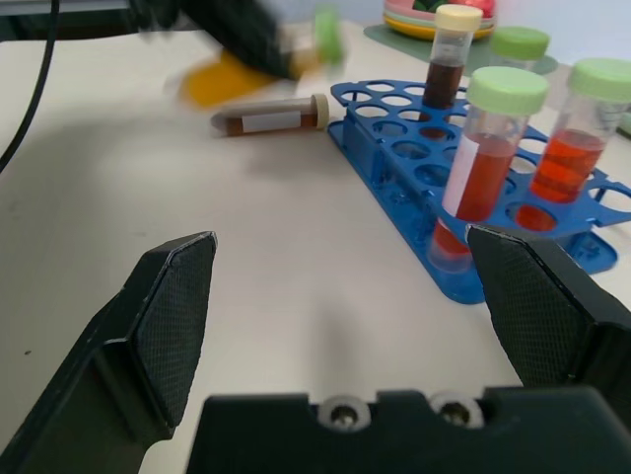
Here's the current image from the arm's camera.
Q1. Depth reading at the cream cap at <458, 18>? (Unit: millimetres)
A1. 281

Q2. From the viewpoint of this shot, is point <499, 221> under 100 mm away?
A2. Nope.

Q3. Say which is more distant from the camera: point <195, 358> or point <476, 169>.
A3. point <476, 169>

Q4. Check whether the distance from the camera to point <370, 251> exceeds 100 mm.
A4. Yep.

